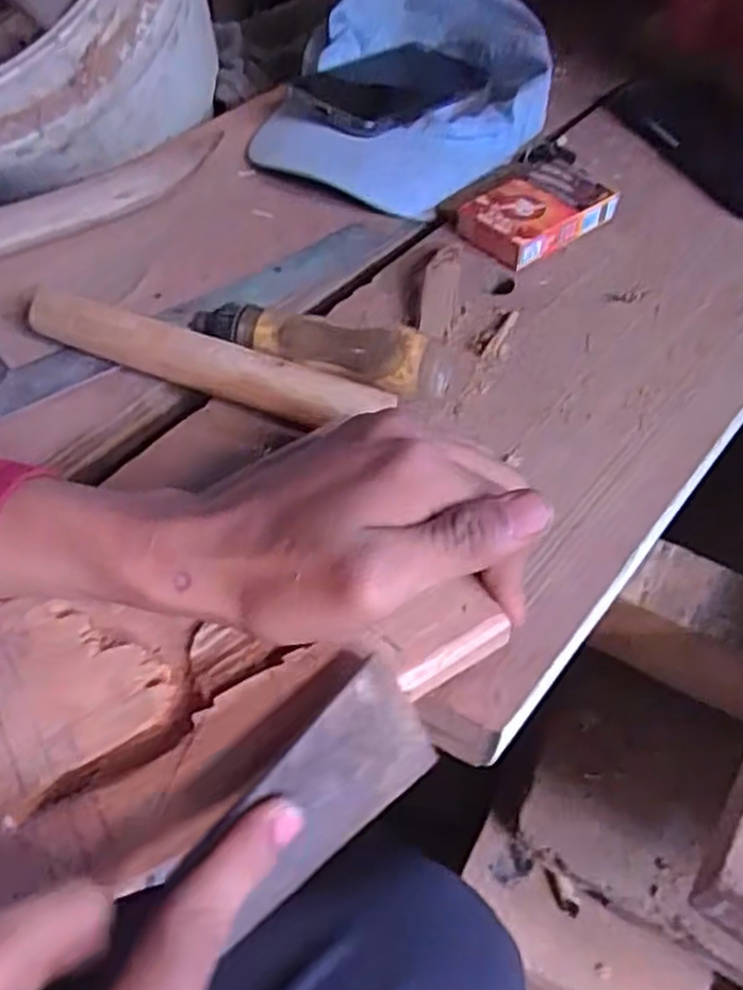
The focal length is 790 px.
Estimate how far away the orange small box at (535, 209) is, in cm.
48.3
